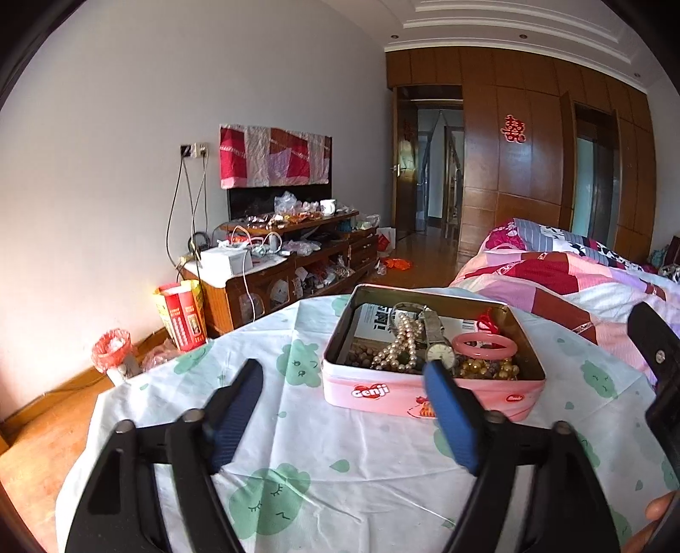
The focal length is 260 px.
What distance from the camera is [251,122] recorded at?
130.6 centimetres

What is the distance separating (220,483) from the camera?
13.0 cm

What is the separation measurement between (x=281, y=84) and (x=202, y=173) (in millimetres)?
901

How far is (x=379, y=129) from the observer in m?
2.50

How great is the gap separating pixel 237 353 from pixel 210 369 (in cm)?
3.6

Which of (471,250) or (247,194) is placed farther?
(471,250)

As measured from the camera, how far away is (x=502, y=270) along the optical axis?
0.74 metres

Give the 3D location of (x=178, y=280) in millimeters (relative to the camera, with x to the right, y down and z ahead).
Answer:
(-879, -71, 1209)

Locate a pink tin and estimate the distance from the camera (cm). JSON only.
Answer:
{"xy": [384, 389], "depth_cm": 19.1}

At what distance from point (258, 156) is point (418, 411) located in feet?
4.83

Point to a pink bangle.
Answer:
(485,345)

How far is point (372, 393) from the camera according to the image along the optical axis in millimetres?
195

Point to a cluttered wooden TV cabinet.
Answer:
[293, 264]

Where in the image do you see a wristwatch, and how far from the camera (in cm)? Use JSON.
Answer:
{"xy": [439, 351], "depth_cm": 23.1}

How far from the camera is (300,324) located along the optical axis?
0.31 metres

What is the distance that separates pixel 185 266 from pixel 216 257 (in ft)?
1.11

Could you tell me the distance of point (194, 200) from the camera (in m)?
1.18

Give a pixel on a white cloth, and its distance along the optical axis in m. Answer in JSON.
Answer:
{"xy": [340, 463], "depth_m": 0.159}

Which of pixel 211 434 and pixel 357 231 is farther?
pixel 357 231

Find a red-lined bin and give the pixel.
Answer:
(111, 346)

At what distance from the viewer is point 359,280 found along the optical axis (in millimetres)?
1985

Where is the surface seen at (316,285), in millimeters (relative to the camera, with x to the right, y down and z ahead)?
(-158, -53, 1620)

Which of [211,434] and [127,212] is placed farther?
[127,212]
